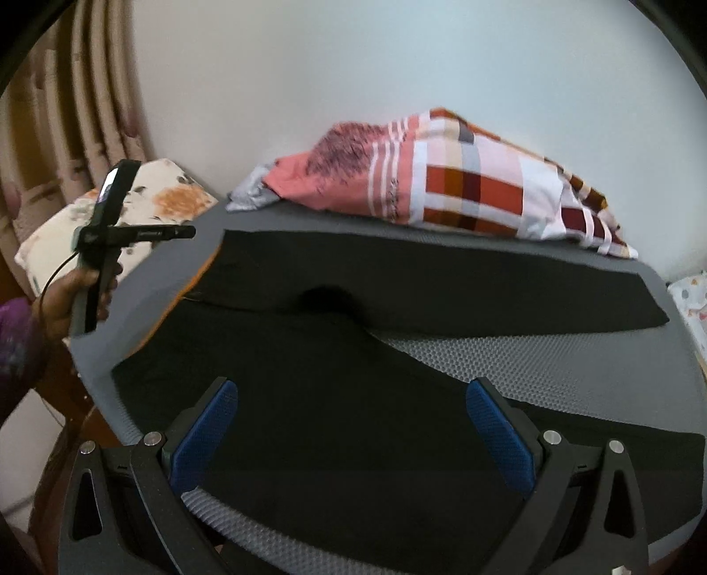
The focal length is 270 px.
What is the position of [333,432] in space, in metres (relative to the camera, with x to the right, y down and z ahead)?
(-0.015, 0.107, 0.204)

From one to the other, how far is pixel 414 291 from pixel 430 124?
1.157ft

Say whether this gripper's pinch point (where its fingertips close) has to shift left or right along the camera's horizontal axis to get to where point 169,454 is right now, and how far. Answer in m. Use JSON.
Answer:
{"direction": "left", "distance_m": 0.055}

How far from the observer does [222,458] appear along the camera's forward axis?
0.622 ft

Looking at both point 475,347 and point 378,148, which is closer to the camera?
point 475,347

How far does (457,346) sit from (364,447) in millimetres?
148

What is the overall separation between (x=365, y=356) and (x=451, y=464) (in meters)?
0.128

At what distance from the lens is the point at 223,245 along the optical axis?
0.443 m

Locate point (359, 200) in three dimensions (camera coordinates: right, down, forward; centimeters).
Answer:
(1.3, -17.5, 45.4)

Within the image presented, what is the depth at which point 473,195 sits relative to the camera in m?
0.381

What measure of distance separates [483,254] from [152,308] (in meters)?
0.542

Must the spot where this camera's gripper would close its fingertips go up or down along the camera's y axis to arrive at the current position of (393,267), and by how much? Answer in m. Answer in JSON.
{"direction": "up", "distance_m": 0.082}

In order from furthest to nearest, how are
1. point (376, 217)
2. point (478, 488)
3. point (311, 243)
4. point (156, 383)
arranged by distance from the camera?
point (376, 217), point (311, 243), point (156, 383), point (478, 488)

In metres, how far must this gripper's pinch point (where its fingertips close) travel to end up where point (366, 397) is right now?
0.103

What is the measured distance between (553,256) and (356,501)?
1.540 feet

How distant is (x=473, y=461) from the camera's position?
172 mm

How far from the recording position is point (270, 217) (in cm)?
54.9

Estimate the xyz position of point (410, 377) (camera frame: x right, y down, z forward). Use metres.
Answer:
(0.053, 0.070, 0.237)

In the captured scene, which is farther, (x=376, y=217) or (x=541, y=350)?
(x=376, y=217)

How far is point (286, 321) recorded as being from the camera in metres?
0.291

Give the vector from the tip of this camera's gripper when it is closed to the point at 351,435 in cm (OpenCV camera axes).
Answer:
(-0.2, 7.1, 7.0)

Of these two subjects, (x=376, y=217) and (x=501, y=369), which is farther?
(x=376, y=217)

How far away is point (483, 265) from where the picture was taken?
362mm

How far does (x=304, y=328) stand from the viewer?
282mm

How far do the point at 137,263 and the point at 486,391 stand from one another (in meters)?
0.696

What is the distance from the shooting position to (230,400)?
0.100 metres

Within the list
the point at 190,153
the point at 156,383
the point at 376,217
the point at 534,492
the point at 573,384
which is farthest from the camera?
the point at 190,153
